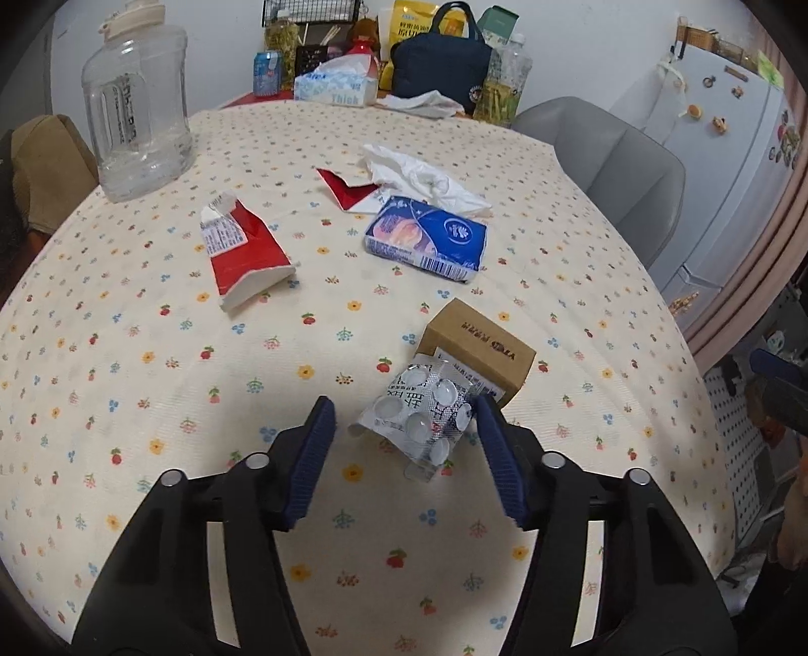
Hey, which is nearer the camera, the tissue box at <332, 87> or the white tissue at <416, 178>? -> The white tissue sits closer.
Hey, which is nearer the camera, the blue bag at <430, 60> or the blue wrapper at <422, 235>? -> The blue wrapper sits closer.
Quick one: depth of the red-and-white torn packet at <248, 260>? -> The camera is 6.8 inches from the red-and-white torn packet at <248, 260>.
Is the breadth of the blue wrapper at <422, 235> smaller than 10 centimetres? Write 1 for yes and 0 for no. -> 1
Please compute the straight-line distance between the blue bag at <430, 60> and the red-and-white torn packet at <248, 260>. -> That's roughly 24.4 inches.
